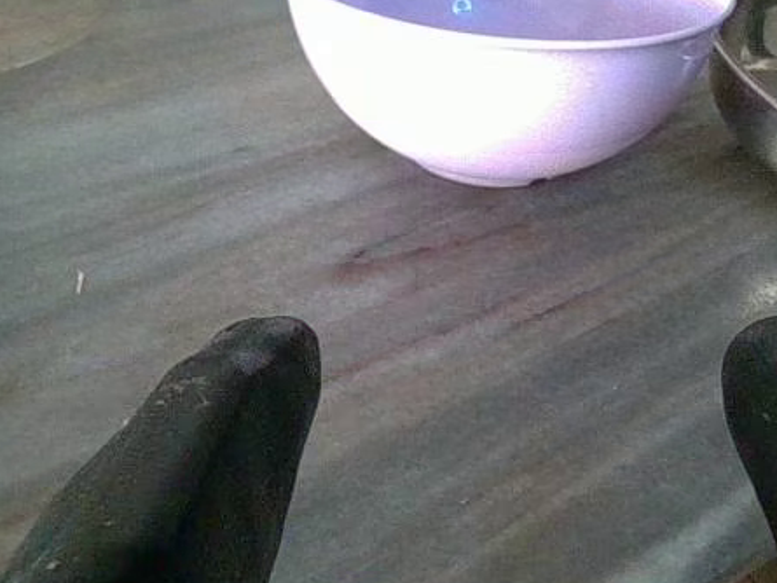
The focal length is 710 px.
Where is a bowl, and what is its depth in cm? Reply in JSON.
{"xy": [508, 48], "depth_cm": 16.6}
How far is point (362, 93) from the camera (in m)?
0.188
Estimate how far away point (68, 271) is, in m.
0.190
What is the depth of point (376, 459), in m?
0.152
